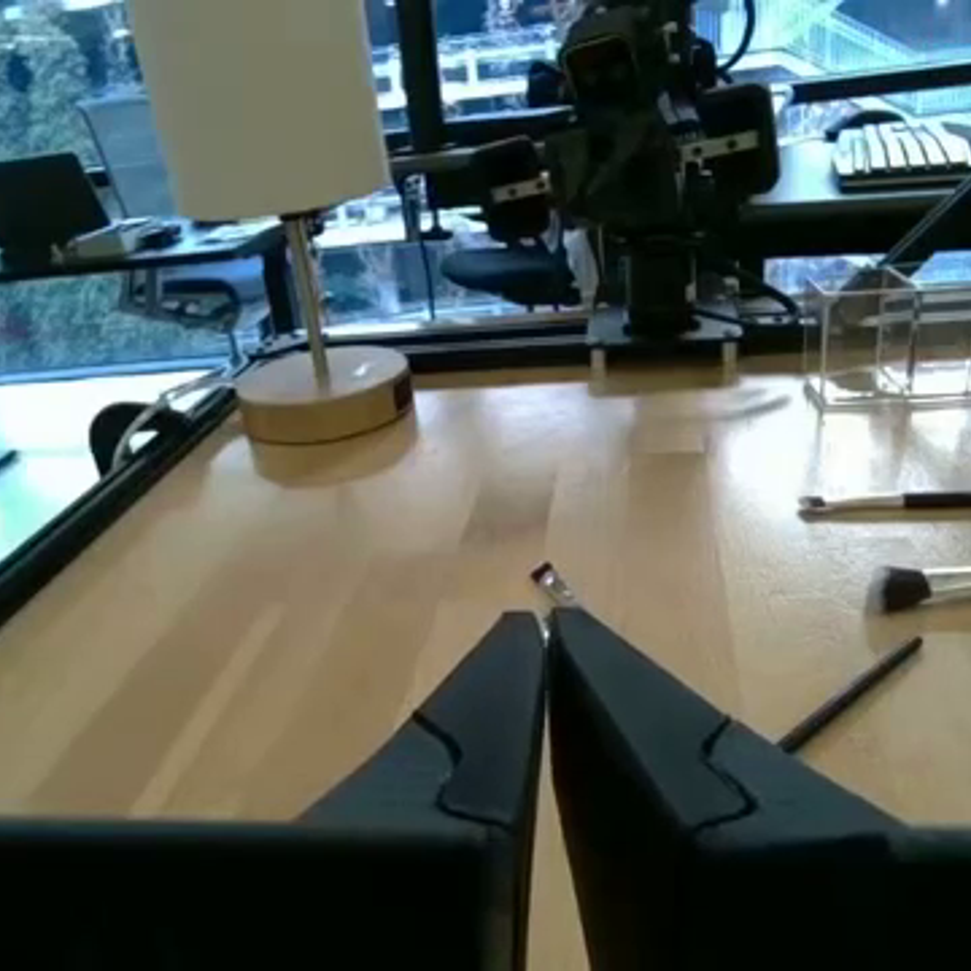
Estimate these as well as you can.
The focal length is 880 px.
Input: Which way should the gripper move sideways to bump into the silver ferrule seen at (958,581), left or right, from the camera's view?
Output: right
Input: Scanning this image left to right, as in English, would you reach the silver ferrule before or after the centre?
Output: after
